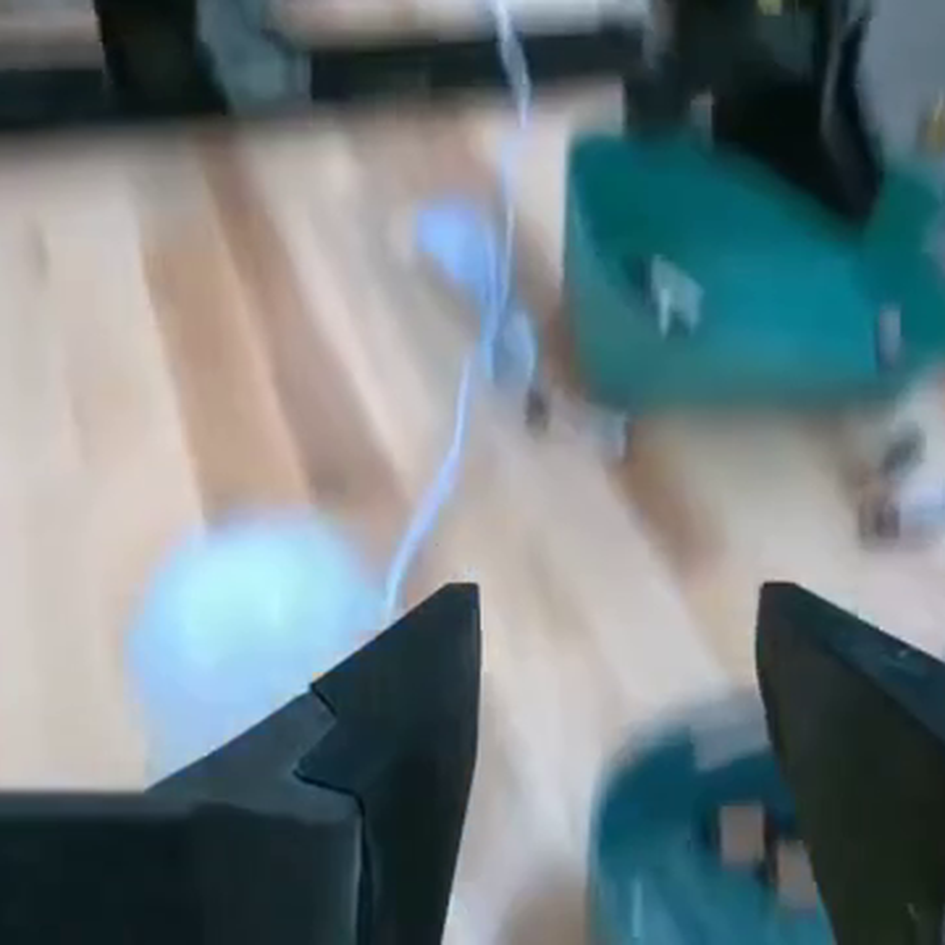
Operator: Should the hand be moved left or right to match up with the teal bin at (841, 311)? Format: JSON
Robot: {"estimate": "right"}
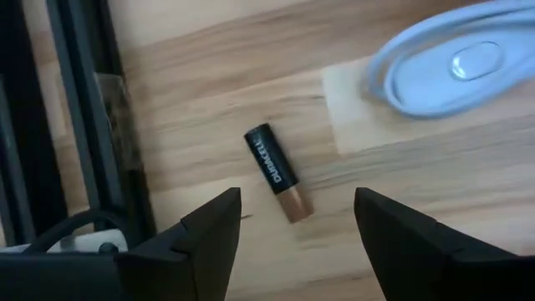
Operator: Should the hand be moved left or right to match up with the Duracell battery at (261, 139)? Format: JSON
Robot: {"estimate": "left"}
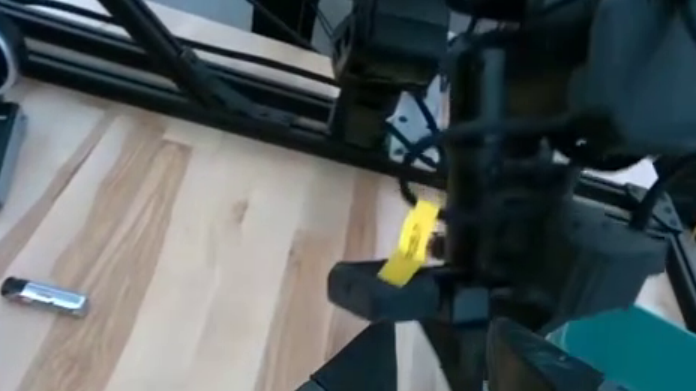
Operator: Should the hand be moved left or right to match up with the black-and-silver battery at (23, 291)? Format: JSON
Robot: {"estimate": "left"}
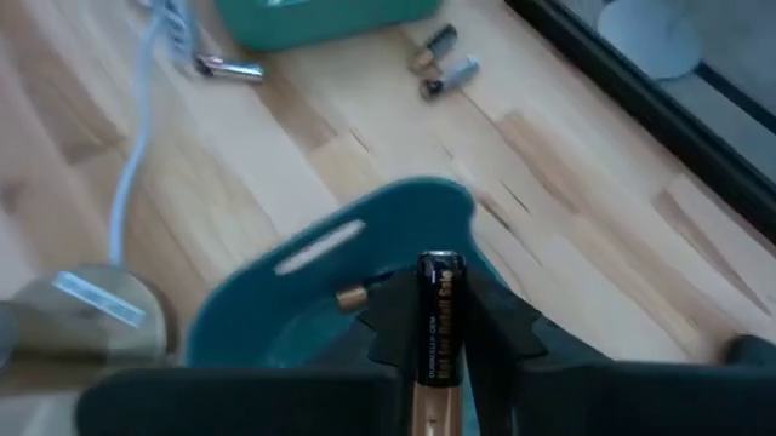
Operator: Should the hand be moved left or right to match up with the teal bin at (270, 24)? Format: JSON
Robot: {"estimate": "left"}
